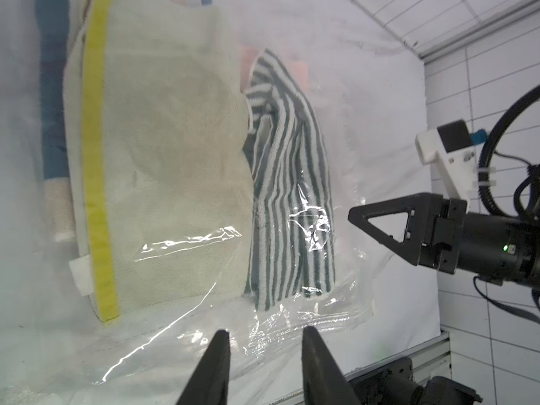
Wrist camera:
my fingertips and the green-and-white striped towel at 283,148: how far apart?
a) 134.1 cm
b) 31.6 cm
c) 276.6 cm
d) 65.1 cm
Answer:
b)
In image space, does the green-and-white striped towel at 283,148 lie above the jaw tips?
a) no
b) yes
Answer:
b)
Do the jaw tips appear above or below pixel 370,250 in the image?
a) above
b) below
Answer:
b)
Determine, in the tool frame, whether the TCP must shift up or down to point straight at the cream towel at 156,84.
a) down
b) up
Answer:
b)
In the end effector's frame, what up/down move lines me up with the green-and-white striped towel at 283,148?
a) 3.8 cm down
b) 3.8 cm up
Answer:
a)
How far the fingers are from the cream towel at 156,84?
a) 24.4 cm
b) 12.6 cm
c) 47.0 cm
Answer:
a)
